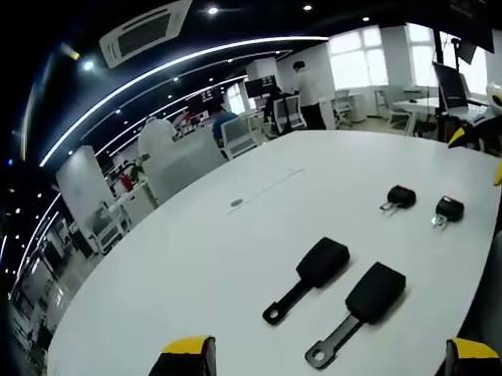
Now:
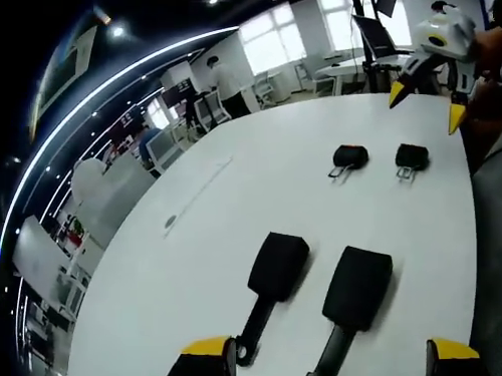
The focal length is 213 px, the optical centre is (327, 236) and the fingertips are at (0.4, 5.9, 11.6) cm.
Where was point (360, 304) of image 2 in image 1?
[373, 304]
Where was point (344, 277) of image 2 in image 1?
[368, 282]
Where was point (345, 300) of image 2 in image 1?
[364, 298]
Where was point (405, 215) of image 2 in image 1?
[428, 252]
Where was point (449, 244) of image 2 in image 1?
[455, 282]
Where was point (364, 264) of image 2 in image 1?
[385, 277]
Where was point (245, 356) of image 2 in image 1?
[276, 317]
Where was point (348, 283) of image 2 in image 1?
[370, 287]
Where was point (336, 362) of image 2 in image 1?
[342, 339]
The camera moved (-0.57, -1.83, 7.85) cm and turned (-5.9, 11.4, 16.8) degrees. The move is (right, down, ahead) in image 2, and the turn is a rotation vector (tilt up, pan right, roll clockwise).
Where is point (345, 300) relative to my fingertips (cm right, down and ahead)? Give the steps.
Match in image 1: (364, 298)
Lens distortion: small
Without the rotation = (364, 298) rotated by (5.9, -11.4, -16.8) degrees = (334, 267)
Parallax in y = 267 - 300 = -33 px
Pixels from centre = 267 - 236 = 31 px
Depth = (focal length × move down - pixels from centre × move ahead) / parallax = (213 × (-1.83) - 31 × 7.85) / (-33) = (-389.79 - 243.35) / (-33) = -633.14 / (-33) = 19.2 cm
Right of the camera ≈ 1.7 cm
Down from the camera ≈ 6.0 cm
Offset = (right, down, depth) - fingertips = (1.7, 6.0, 19.2) - (0.4, 5.9, 11.6) = (1.3, 0.1, 7.6) cm
Would closing now pinch that exact spot? no
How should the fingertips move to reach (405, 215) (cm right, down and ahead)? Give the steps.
Match in image 1: (428, 252)
Lens distortion: too large to triangulate
Depth by eye ≈ 25.9 cm
Right of the camera ≈ 9.9 cm
Down from the camera ≈ -2.7 cm
Offset = (right, down, depth) - fingertips = (9.9, -2.7, 25.9) - (0.4, 5.9, 11.6) = (9.5, -8.6, 14.3) cm
Would closing now pinch that exact spot? no
